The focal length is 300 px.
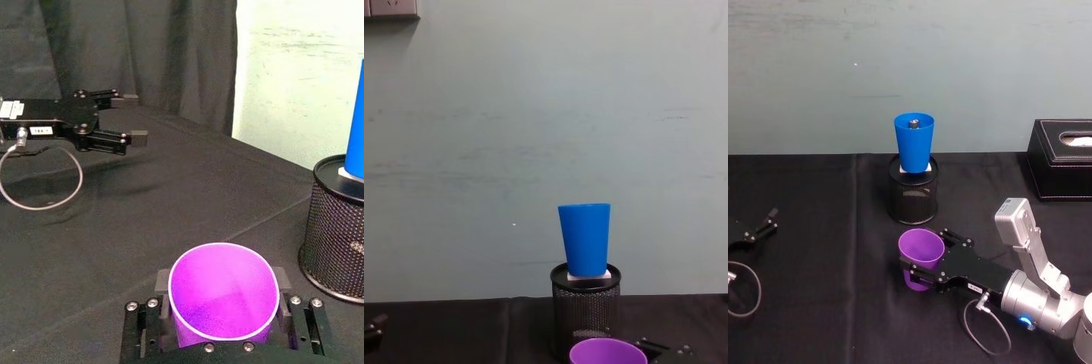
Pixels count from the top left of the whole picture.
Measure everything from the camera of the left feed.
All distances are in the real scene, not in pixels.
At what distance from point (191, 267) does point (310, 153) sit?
72.3 centimetres

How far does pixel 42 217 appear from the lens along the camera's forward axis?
1.194 ft

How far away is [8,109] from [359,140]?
1.101 feet

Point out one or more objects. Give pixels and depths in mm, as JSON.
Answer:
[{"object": "purple cup", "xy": [221, 300], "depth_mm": 170}]

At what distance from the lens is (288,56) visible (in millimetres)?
762

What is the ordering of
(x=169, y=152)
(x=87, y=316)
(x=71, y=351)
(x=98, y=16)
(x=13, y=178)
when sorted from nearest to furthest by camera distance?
(x=71, y=351)
(x=87, y=316)
(x=13, y=178)
(x=169, y=152)
(x=98, y=16)

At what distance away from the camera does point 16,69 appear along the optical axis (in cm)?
67.2

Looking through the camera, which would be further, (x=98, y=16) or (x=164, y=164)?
(x=98, y=16)

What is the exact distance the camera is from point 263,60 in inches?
32.73

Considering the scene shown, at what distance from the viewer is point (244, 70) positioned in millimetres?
899

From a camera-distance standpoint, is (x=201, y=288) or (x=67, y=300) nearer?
(x=201, y=288)

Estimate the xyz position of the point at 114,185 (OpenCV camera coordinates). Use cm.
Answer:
(-9.6, 0.6, 43.1)

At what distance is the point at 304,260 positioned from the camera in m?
0.27

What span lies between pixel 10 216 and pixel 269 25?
75.8cm

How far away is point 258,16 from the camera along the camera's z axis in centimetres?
80.3

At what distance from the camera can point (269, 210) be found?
0.37 metres

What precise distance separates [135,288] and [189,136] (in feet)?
1.32

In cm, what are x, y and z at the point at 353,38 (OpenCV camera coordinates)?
(36.8, -30.9, 61.6)
